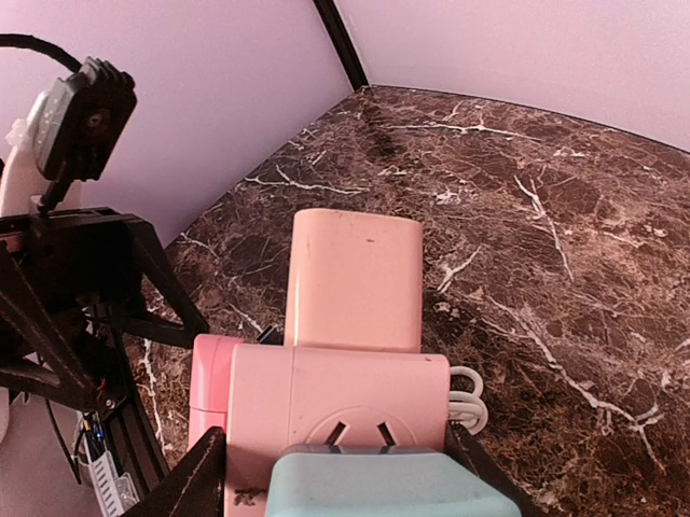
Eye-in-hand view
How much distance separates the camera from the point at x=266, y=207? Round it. 23 in
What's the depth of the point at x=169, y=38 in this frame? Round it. 21 in
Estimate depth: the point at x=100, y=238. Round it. 7 in
